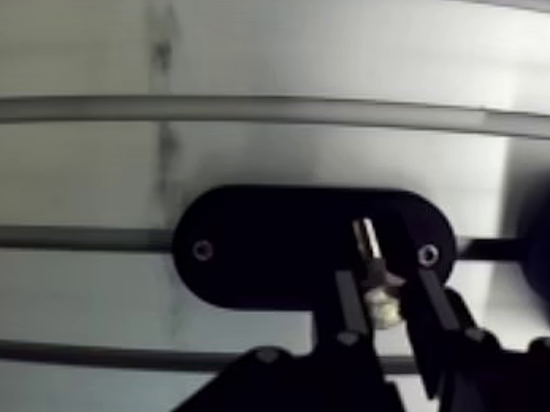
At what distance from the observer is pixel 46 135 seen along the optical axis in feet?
0.712

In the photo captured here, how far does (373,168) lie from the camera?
0.223 metres

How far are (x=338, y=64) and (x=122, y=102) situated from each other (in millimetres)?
80

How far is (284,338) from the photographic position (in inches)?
9.26

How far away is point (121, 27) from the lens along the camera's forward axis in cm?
21.0

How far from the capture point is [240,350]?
0.774ft

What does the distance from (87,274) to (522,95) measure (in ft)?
0.596

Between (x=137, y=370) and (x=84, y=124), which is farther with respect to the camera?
(x=137, y=370)

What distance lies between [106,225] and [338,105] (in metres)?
0.098

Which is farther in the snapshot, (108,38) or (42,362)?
(42,362)

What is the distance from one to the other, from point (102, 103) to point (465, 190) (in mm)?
141

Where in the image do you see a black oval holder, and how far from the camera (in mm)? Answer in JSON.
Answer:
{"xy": [257, 244], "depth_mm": 215}

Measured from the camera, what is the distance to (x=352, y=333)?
0.139m

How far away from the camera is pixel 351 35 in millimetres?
212

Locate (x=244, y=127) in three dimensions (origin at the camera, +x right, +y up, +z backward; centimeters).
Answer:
(-1.1, 2.8, -21.8)

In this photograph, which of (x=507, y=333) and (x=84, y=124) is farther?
(x=507, y=333)

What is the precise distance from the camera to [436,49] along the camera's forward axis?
0.214 metres

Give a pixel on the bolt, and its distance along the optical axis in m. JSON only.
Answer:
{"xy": [373, 257], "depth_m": 0.192}

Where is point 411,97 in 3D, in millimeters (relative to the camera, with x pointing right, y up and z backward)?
(50, 40, -217)
